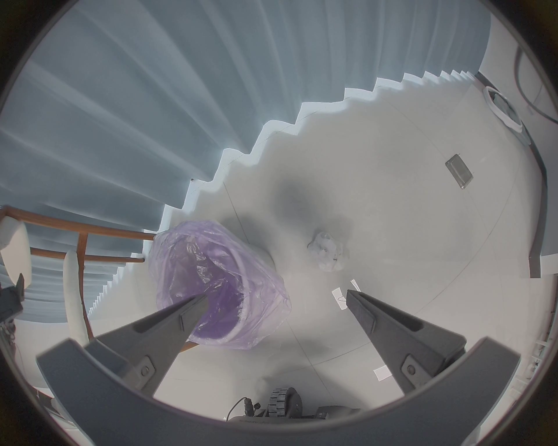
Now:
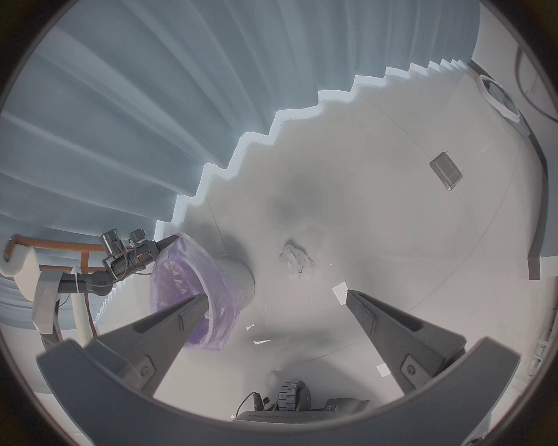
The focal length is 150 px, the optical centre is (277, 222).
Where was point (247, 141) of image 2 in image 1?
[271, 129]
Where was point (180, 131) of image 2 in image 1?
[212, 105]
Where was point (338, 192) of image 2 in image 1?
[366, 184]
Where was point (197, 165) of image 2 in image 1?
[216, 149]
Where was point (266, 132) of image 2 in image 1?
[292, 122]
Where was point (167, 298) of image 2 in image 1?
[186, 288]
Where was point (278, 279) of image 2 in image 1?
[305, 269]
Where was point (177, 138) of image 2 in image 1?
[202, 116]
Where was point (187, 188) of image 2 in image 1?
[206, 171]
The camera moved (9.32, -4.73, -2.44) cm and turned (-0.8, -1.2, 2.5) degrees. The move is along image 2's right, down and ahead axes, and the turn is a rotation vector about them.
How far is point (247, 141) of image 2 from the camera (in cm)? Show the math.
Same point in image 1: (271, 129)
Lens distortion: too large to triangulate
Depth ≈ 58.5 cm
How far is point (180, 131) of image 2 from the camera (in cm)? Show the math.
Same point in image 1: (212, 105)
Lens distortion: too large to triangulate
Depth ≈ 33.1 cm
